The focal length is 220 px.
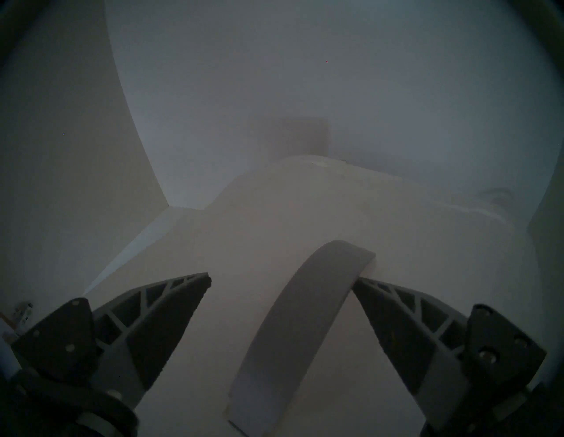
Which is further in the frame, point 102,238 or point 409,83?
point 102,238

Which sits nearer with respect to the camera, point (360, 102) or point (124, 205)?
point (360, 102)

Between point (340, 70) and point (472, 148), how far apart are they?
269 millimetres

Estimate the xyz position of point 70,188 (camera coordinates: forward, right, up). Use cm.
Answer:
(36.7, -43.5, 5.9)

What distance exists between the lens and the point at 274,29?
299mm

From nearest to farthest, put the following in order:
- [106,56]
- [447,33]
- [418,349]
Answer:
[418,349], [447,33], [106,56]

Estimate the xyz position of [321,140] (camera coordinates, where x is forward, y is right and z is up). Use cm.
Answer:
(39.8, 7.7, 14.5)

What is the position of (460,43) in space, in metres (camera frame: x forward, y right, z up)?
(0.230, 0.266, 0.258)

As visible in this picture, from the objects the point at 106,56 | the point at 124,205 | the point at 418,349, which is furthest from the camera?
the point at 124,205

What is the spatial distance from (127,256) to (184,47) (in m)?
0.483

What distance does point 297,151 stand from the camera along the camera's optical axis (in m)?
0.425

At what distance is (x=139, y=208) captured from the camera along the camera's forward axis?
556mm

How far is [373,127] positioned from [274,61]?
0.666 feet

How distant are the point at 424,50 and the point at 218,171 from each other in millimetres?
465

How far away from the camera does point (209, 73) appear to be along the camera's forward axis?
0.371 metres

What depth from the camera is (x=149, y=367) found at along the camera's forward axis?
63mm

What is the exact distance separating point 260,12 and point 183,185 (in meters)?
0.441

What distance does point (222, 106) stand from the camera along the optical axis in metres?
0.406

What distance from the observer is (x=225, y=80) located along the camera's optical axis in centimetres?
37.4

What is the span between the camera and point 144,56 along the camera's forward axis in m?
0.372

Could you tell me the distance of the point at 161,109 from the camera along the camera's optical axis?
1.459 feet

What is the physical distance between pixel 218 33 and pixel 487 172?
0.545 meters

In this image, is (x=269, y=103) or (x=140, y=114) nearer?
(x=269, y=103)
